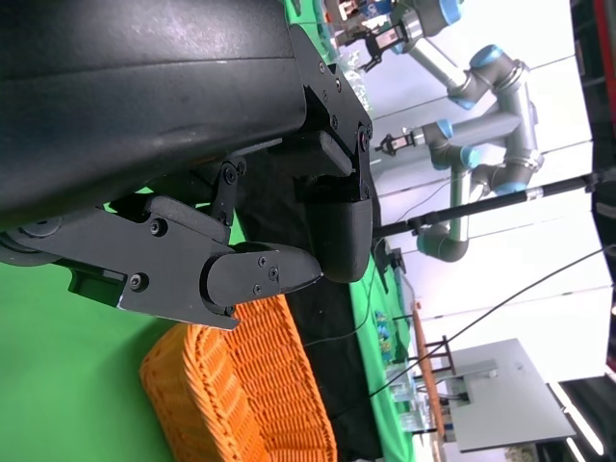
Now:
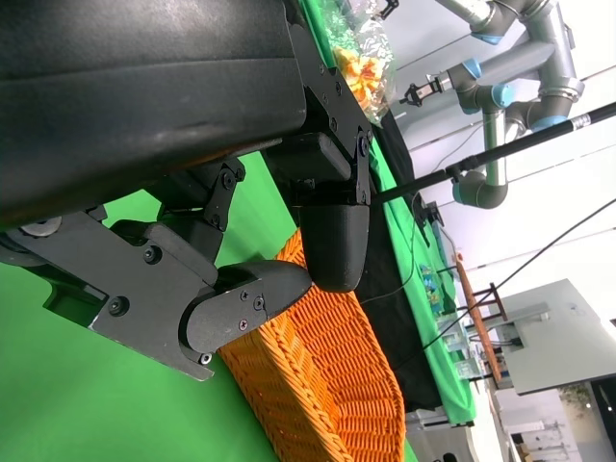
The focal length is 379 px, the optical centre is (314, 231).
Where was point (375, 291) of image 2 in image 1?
[327, 332]
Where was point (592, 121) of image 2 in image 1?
[544, 194]
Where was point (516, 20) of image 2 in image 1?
[488, 91]
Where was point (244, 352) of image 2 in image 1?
[170, 390]
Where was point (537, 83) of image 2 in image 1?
[503, 150]
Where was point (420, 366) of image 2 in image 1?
[365, 414]
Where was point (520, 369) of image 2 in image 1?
[465, 425]
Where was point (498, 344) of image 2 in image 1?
[446, 397]
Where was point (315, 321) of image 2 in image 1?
[255, 361]
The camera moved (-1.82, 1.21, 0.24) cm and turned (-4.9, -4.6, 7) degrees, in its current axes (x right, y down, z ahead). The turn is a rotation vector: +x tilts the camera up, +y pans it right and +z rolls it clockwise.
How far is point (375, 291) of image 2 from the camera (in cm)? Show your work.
Match in image 1: (327, 332)
Lens distortion: small
Corrected for the turn = (327, 332) rotated by (4.9, 4.6, -7) degrees = (367, 294)
Disparity in x = 367 − 375 = -8 px, too small to triangulate
Estimated depth ≈ 97.2 cm
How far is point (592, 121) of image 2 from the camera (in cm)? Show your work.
Match in image 1: (544, 194)
Lens distortion: small
Corrected for the turn = (544, 194) rotated by (4.9, 4.6, -7) degrees = (583, 126)
Disparity in x = 583 − 592 = -9 px, too small to triangulate
Estimated depth ≈ 74.6 cm
